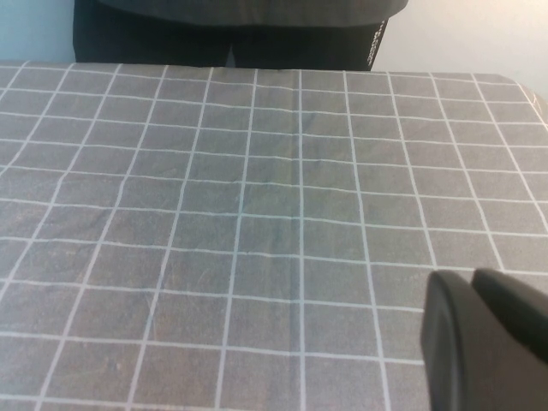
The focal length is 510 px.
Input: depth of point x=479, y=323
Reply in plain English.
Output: Point x=479, y=323 appears at a camera distance of 3.7 in.
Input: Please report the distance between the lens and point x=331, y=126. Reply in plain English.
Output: Measured from the camera, point x=331, y=126 is 22.2 in away.
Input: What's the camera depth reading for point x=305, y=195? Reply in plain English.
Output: In camera coordinates, point x=305, y=195 has a depth of 18.3 in.
